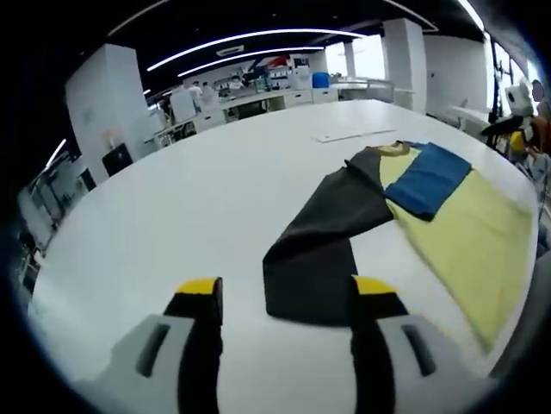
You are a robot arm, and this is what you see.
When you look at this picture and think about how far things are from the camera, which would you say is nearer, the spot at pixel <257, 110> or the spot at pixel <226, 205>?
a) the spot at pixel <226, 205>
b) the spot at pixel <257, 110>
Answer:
a) the spot at pixel <226, 205>
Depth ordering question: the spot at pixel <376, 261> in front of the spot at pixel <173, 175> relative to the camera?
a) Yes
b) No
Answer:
a) Yes
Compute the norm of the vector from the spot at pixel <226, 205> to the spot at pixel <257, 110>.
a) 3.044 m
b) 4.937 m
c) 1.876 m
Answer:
a) 3.044 m
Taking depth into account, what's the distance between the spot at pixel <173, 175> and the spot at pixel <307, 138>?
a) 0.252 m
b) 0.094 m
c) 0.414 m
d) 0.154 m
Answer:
c) 0.414 m
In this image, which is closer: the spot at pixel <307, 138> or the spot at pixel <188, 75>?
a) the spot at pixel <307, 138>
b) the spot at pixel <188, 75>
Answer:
a) the spot at pixel <307, 138>
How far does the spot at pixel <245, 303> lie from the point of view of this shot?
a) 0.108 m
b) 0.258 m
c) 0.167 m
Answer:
c) 0.167 m
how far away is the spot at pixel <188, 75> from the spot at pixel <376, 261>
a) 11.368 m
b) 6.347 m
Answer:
b) 6.347 m
